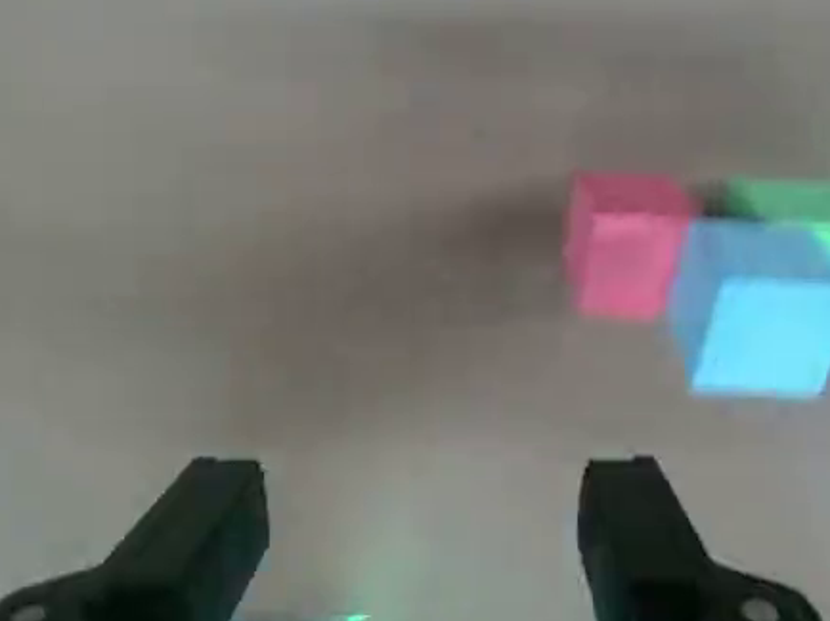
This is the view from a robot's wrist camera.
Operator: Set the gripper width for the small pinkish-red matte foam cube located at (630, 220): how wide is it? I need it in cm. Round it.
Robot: 6 cm
